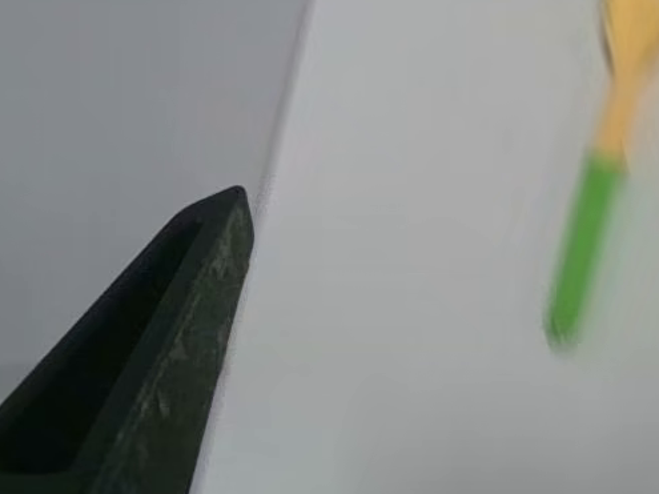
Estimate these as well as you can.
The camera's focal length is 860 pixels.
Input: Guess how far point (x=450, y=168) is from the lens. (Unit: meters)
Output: 0.399 m.
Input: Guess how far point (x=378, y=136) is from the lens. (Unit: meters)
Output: 0.429 m.
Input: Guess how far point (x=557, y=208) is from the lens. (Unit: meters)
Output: 0.362 m.
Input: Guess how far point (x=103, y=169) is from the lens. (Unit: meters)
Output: 0.435 m.
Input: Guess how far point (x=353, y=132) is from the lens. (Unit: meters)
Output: 0.441 m.
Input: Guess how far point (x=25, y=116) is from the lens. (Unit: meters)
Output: 0.409 m.
